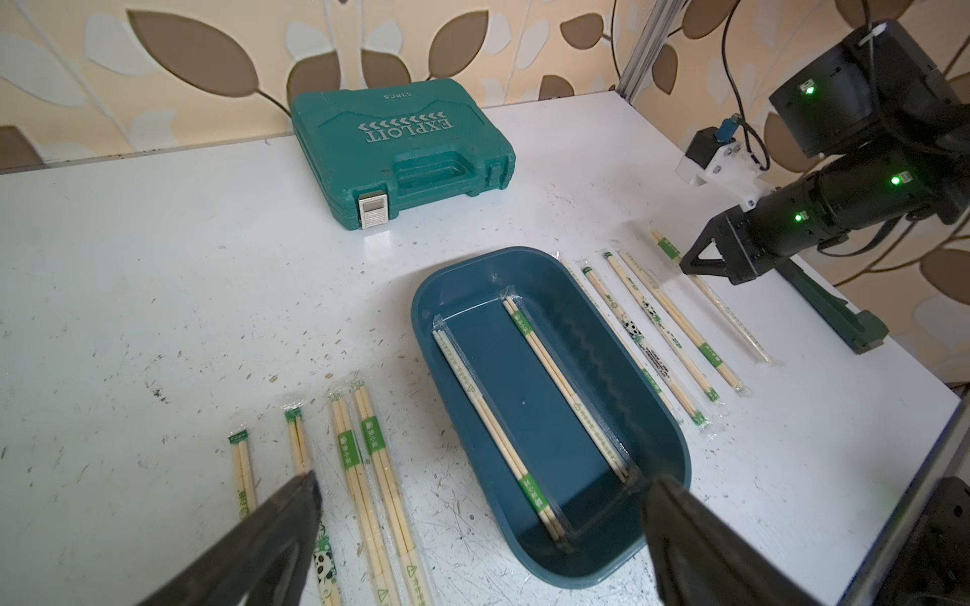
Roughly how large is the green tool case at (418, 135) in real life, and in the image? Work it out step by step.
Actual span ≈ 23.7 cm
Endpoints: (311, 167), (485, 116)
Span in pixels = √((485 - 311)² + (167 - 116)²) = 181 px
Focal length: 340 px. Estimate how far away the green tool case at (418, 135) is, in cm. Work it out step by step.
Distance = focal length × actual span / span in pixels = 340 × 23.7 / 181 = 44.5 cm
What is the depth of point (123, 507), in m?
0.234
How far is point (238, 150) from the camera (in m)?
0.431
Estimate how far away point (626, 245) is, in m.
0.468
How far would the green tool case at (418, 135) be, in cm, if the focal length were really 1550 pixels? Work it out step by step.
Distance = focal length × actual span / span in pixels = 1550 × 23.7 / 181 = 203.0 cm
